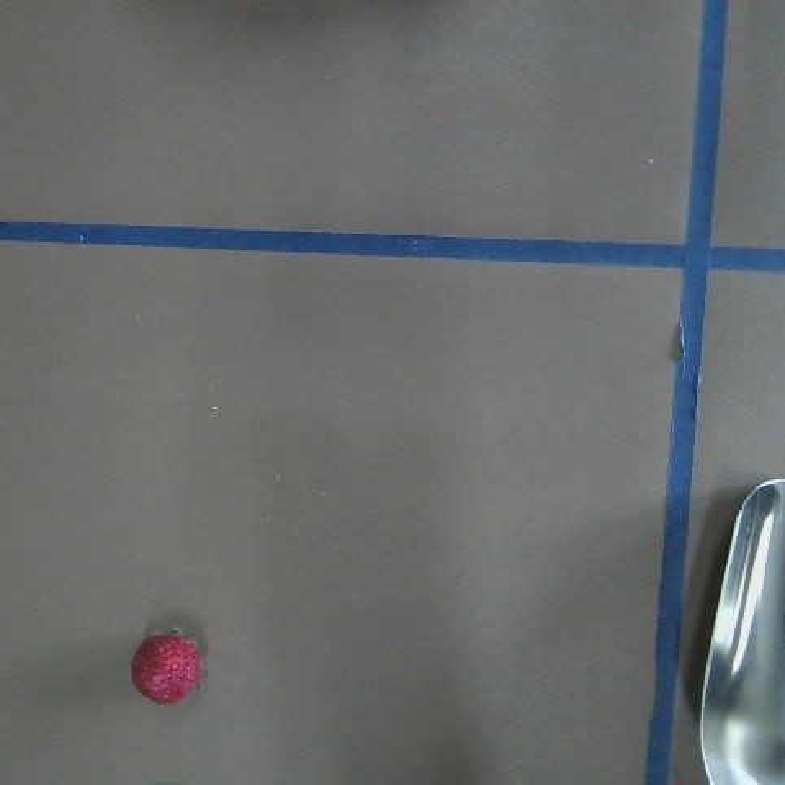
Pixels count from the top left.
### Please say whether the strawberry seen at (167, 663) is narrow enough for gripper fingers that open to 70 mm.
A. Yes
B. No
A

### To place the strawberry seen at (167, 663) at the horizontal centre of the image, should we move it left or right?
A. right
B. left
A

